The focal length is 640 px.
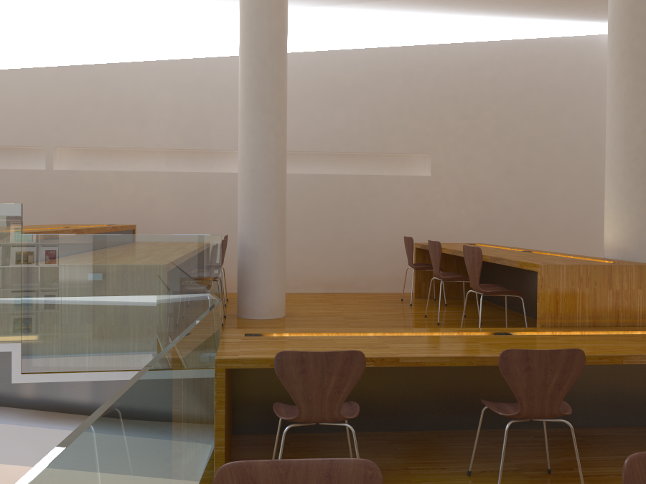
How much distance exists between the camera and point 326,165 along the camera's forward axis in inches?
299

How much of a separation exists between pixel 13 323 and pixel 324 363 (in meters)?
1.89

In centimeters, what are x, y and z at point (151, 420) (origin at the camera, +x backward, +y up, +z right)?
(-205, -57, -55)

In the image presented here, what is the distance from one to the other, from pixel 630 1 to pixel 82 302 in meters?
4.08

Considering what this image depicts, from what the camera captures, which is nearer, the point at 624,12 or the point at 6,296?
the point at 6,296

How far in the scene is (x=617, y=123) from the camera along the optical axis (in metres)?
4.48

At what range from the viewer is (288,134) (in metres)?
7.32

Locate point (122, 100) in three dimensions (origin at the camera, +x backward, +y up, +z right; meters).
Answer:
(-7.12, 1.60, -2.26)

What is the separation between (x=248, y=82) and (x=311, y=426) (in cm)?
303

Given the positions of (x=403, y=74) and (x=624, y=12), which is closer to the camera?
(x=624, y=12)

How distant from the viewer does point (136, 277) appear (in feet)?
11.8

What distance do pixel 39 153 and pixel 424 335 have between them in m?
5.56

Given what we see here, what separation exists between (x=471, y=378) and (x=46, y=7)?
20.5ft

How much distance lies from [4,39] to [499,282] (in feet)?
19.8

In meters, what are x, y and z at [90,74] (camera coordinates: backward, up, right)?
(-7.08, 1.89, -2.61)

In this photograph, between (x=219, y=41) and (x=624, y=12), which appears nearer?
(x=624, y=12)

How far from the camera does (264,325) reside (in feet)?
17.0

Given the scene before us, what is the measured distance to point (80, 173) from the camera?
23.3 ft

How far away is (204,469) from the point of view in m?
3.12

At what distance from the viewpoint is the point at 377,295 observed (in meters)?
7.27

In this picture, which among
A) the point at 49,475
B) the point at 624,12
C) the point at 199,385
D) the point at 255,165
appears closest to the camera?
the point at 49,475

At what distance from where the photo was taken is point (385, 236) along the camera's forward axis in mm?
7480

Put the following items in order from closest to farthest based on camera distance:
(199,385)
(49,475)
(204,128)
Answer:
(49,475) → (199,385) → (204,128)
